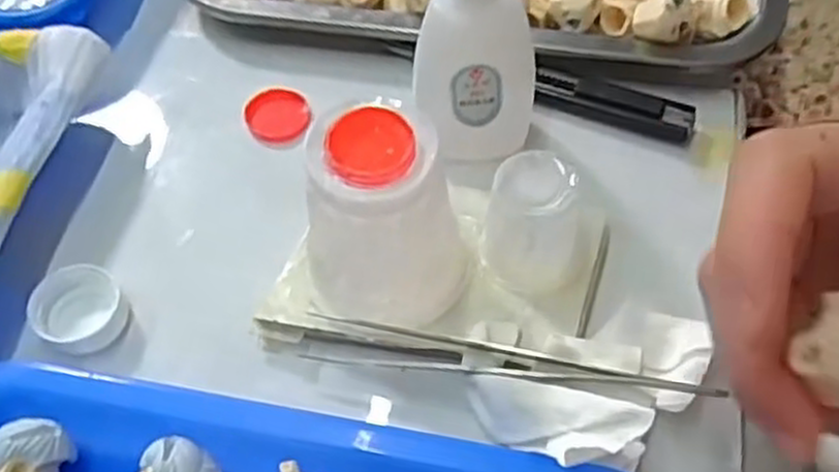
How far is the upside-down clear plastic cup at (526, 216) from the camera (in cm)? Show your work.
Edges: (538, 149), (527, 300)
Real size ≈ 5.1 cm
Apparent size = √((538 − 527)² + (300 − 149)²) = 151 px
Focal length ≈ 810 px
Depth = focal length × real size ÷ apparent size = 810 × 5.1 ÷ 151 = 27.4 cm
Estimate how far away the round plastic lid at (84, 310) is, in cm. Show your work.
Edges: (26, 315), (131, 315)
Real size ≈ 3.6 cm
Apparent size = 131 − 26 = 105 px
Depth = focal length × real size ÷ apparent size = 810 × 3.6 ÷ 105 = 27.8 cm
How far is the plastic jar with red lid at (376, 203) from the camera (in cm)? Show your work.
Edges: (385, 105), (386, 326)
Real size ≈ 7.1 cm
Apparent size = √((386 − 385)² + (326 − 105)²) = 221 px
Depth = focal length × real size ÷ apparent size = 810 × 7.1 ÷ 221 = 26.0 cm
